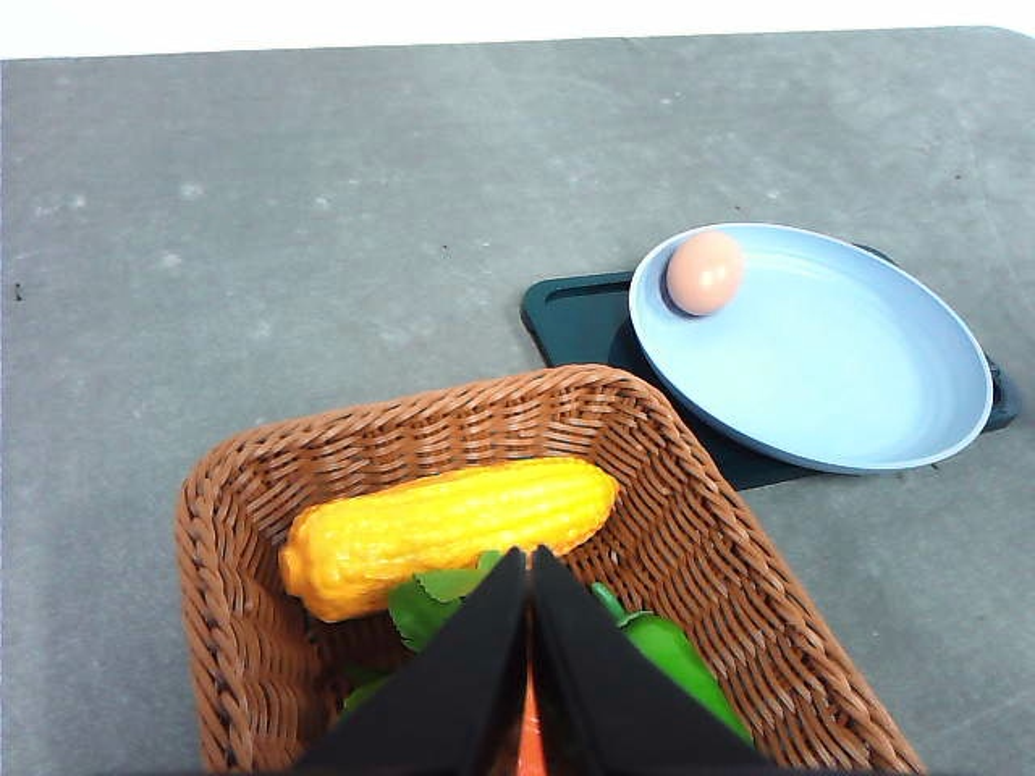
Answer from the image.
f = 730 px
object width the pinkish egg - 0.048m
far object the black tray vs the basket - The black tray
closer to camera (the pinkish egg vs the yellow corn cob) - The yellow corn cob
